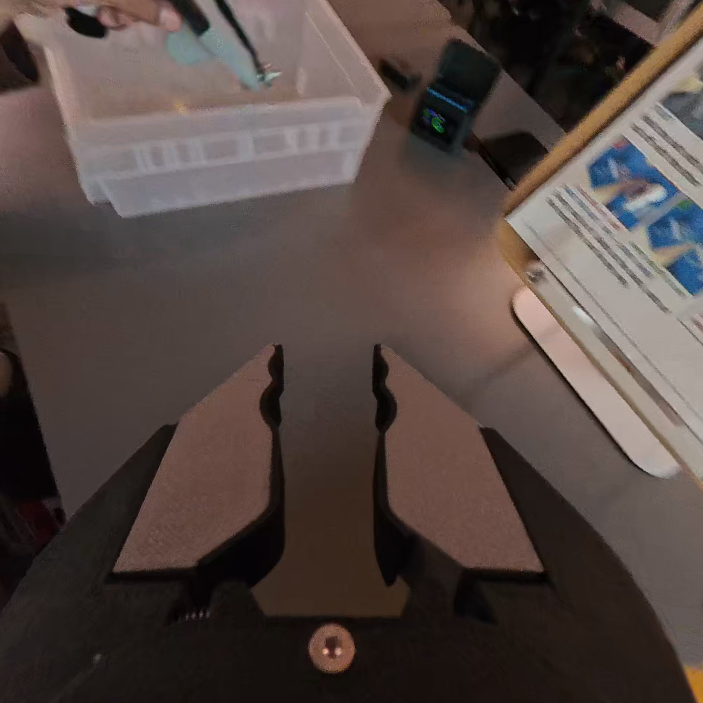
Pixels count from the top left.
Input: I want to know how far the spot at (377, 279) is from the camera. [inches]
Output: Relative to the camera, the spot at (377, 279) sits at a depth of 16.6 inches.
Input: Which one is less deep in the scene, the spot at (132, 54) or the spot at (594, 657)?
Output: Weighing the spot at (132, 54) against the spot at (594, 657) for camera distance, the nearer is the spot at (594, 657).
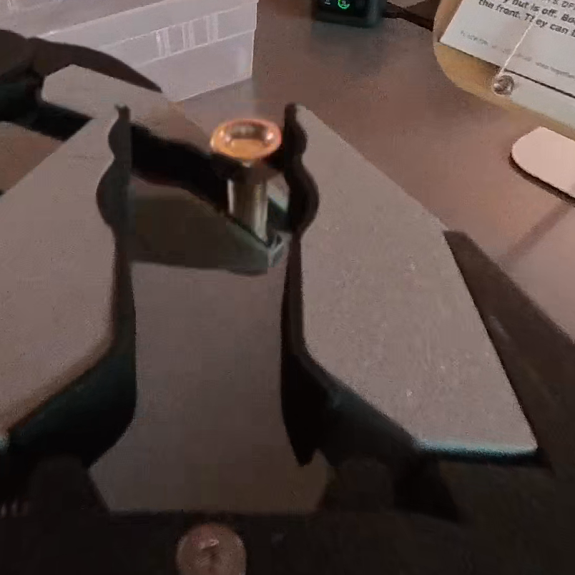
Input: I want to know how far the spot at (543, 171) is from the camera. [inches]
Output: Relative to the camera, the spot at (543, 171) sits at a depth of 16.9 inches.
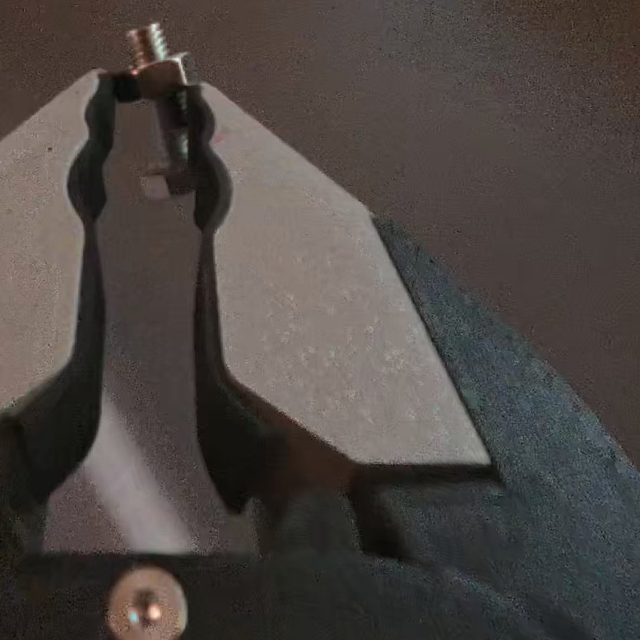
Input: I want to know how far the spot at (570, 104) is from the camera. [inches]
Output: Relative to the camera, the spot at (570, 104) sits at a depth of 14.6 inches.
